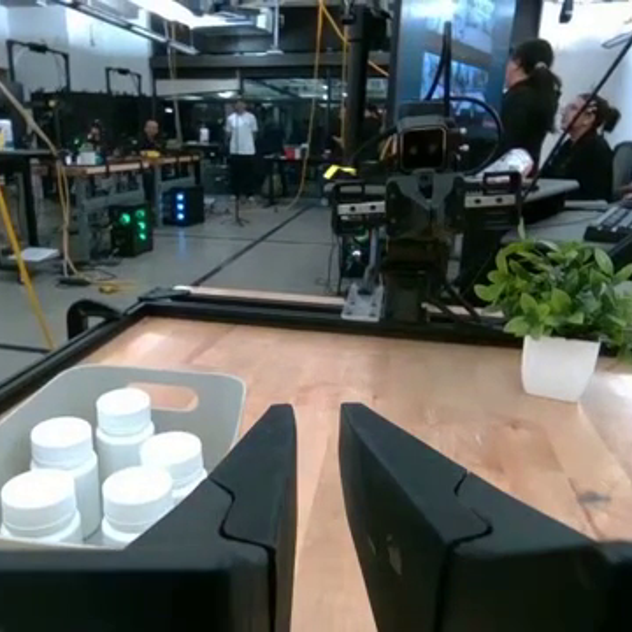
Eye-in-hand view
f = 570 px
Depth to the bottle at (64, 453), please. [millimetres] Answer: 345 millimetres
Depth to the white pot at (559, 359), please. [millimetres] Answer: 547 millimetres
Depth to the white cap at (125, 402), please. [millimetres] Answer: 393 millimetres
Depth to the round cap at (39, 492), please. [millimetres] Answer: 295 millimetres
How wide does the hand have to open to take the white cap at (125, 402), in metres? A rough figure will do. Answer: 0.04 metres
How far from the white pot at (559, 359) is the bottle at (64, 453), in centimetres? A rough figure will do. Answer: 46 centimetres
